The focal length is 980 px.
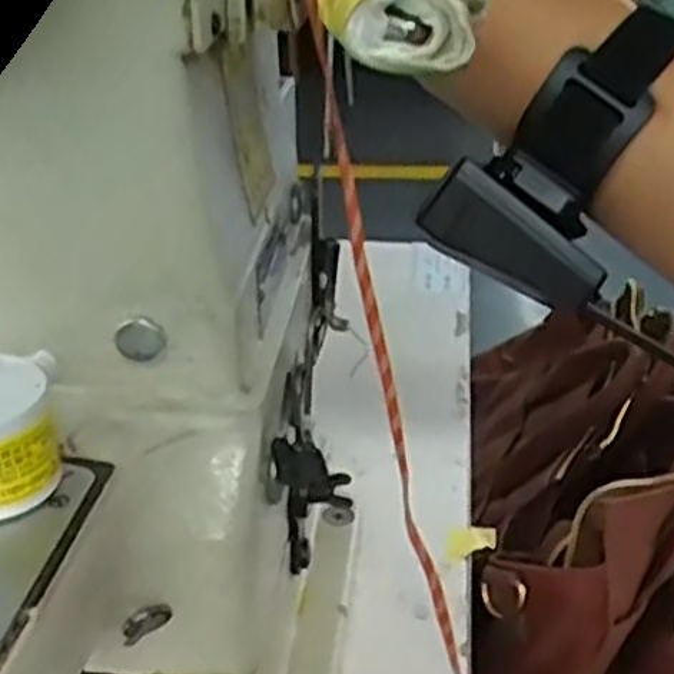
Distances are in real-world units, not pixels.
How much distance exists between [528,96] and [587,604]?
10.18 inches

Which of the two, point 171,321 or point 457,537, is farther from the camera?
point 457,537

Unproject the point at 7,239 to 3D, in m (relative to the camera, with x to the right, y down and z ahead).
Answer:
(-0.095, -0.028, 0.287)

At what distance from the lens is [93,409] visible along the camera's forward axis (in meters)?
0.30

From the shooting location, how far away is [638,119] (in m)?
0.34

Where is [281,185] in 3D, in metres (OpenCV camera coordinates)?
(-0.020, -0.055, 0.358)

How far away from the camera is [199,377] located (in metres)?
0.29

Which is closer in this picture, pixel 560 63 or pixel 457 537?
pixel 560 63

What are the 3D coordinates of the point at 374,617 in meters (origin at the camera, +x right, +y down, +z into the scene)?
(0.017, 0.127, 0.437)

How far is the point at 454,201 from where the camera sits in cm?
35.7

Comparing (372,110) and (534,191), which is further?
(372,110)

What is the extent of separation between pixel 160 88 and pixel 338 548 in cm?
26.3

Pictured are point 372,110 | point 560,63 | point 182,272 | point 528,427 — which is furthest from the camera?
point 528,427

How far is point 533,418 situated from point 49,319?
1.473ft

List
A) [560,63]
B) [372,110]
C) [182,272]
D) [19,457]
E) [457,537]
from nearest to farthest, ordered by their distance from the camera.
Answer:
[19,457], [182,272], [560,63], [372,110], [457,537]

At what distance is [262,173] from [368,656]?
0.21m

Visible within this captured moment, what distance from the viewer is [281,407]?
339mm

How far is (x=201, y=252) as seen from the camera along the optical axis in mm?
278

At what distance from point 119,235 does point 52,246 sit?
0.85 inches

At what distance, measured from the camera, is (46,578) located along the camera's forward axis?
0.794 ft

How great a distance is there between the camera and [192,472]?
295 millimetres

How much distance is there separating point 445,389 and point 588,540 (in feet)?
0.44

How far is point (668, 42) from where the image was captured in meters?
0.35
